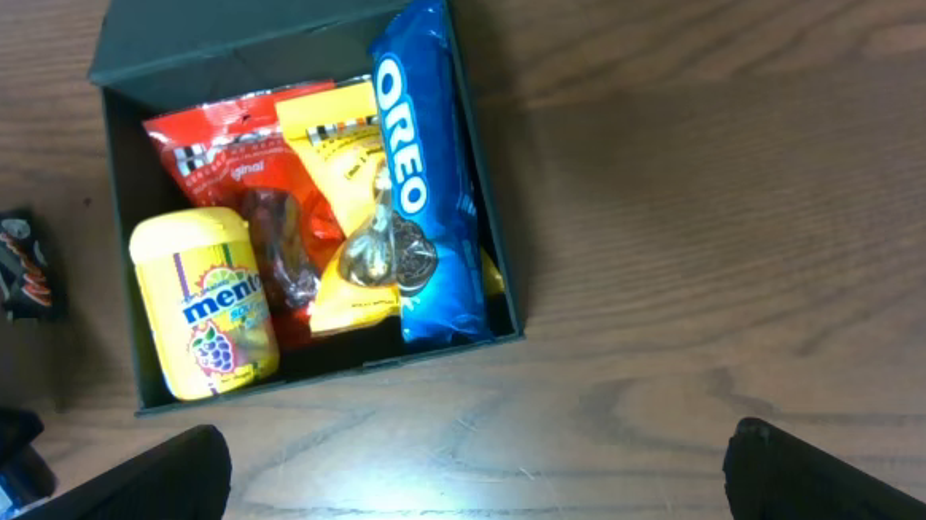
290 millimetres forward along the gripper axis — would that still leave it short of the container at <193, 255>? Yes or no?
no

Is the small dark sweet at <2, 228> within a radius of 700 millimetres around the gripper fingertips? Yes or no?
yes

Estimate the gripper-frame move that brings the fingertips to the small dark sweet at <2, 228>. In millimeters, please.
left 309, down 42, forward 241

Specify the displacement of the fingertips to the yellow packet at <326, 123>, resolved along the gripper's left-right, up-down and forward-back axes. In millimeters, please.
left 88, up 24, forward 243

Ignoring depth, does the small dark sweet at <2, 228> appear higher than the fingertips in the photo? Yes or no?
yes

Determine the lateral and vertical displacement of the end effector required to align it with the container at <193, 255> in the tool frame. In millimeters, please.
left 134, down 24

